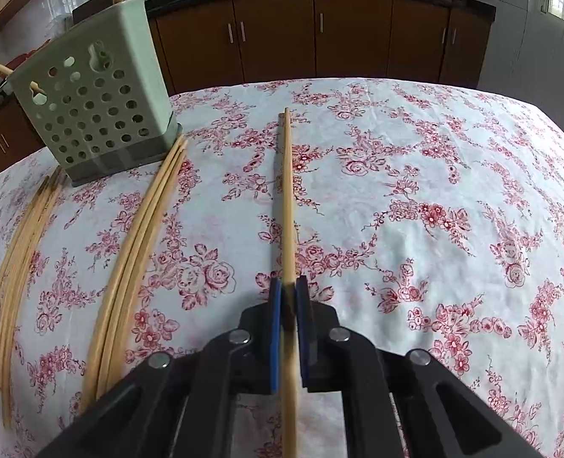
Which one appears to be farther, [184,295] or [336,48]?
[336,48]

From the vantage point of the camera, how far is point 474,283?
123 mm

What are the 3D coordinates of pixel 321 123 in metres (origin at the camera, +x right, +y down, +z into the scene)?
(0.037, -0.099, 0.229)

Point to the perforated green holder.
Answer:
(94, 103)

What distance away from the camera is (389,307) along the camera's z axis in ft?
0.403

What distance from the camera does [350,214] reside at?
0.162m

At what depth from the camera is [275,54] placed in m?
1.110

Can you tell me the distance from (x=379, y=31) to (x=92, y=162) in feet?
4.734

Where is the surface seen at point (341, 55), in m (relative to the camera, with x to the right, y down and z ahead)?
(0.312, -0.920, 1.133)

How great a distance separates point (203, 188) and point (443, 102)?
313 mm

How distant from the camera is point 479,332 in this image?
0.106 m

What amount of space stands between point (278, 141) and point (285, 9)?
46.82 inches

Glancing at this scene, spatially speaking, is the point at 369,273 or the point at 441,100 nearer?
the point at 369,273

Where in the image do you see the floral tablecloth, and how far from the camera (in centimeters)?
[459,199], 16.3 centimeters

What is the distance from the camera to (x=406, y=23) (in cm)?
95.3

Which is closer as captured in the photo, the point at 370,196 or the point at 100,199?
the point at 370,196

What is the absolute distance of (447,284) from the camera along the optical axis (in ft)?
0.414

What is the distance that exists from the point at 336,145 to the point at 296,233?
95 millimetres

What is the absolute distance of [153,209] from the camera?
0.561ft
